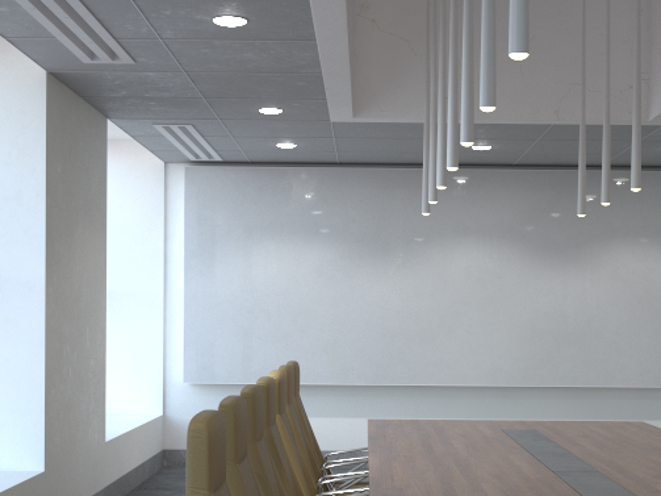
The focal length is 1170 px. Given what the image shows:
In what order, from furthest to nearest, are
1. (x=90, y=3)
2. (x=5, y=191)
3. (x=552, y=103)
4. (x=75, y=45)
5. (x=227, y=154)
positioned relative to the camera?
(x=227, y=154) > (x=552, y=103) > (x=5, y=191) > (x=75, y=45) > (x=90, y=3)

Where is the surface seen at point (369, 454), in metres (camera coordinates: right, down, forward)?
(0.24, 1.27, 7.12)

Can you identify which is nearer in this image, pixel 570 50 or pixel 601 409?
pixel 570 50

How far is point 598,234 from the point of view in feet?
43.3

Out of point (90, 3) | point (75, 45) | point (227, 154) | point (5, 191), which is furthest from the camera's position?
point (227, 154)

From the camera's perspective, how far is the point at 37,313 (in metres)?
8.53

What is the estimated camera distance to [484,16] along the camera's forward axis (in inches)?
197

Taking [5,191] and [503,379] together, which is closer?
[5,191]

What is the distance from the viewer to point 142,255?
44.3 ft

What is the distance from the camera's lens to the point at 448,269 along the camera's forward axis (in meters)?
13.2

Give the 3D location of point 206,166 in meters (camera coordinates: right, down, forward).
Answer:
(-1.40, -0.92, 13.40)

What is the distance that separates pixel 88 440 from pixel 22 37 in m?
3.68

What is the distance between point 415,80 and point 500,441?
12.2 ft

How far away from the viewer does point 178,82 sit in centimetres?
897

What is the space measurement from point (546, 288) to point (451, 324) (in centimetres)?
115

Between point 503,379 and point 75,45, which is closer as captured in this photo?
point 75,45

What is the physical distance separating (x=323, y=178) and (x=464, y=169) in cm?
160

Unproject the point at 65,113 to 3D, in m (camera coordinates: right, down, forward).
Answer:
(-2.04, -1.02, 9.14)

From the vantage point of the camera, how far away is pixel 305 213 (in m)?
13.3

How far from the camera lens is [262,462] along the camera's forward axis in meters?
5.43

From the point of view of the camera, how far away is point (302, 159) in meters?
13.2

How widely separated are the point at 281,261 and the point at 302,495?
6.81 meters

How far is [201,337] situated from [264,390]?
23.4ft
